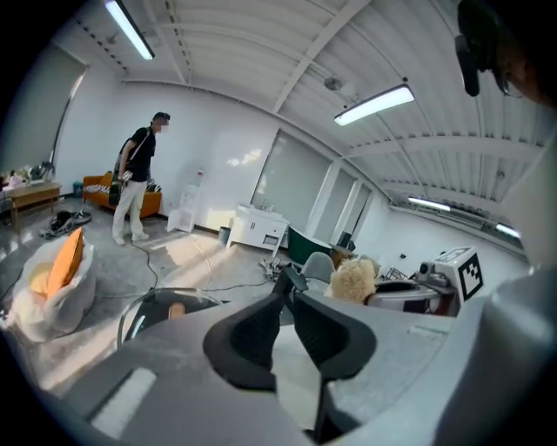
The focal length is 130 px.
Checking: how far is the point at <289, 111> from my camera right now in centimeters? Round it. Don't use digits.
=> One hundred ninety-eight centimetres
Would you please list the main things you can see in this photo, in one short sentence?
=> I can see a standing person, an orange sofa, a wooden table, a white cabinet, a white bag-like seat with an orange cushion, a fluffy beige object, ceiling lights and a black gripper.
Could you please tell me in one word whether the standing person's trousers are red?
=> White.
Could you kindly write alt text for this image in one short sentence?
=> Wide-angle view past a black gripper into a bright room where a person stands near an orange sofa.
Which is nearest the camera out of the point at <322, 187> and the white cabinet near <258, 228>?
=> The white cabinet near <258, 228>
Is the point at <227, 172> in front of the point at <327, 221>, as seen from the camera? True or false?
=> True
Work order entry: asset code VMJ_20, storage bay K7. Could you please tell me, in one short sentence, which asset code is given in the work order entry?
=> The asset code in the work order entry is VMJ_20.
